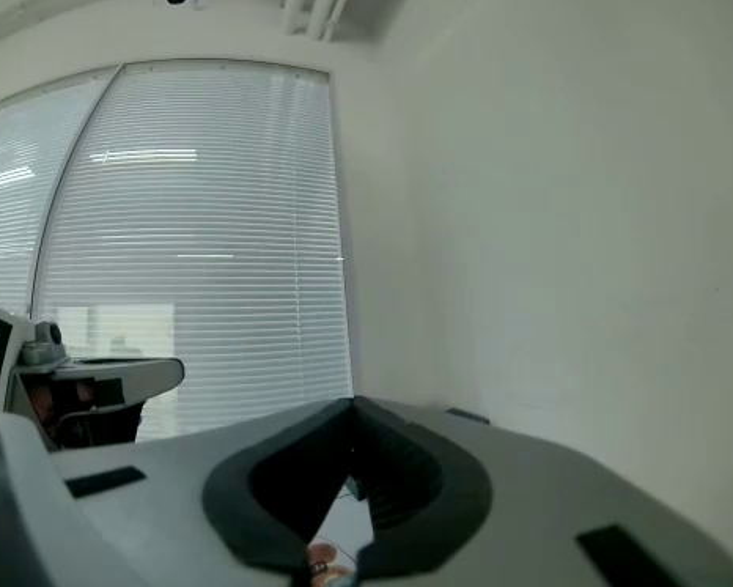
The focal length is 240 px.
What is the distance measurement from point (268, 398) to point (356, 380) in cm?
26.5

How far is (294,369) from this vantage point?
66.8cm

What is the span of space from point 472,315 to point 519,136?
0.475 m

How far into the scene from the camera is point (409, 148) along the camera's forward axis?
847mm

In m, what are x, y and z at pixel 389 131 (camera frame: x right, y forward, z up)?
(0.106, 0.913, 0.707)

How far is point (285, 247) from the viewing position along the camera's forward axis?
28.21 inches

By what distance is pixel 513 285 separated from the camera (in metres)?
0.518

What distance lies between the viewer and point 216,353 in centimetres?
59.3

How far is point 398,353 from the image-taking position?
2.470 feet

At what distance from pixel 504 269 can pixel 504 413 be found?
0.362 metres

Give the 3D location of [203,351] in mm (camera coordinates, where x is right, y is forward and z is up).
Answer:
(-457, 580, -168)

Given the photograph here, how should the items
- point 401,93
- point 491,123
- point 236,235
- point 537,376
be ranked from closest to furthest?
point 537,376 → point 491,123 → point 236,235 → point 401,93

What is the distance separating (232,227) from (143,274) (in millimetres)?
307

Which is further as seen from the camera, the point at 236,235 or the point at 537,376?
the point at 236,235

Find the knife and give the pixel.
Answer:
(342, 581)

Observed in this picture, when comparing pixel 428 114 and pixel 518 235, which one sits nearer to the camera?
pixel 518 235

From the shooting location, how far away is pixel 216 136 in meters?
0.670

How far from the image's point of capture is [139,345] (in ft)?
1.664
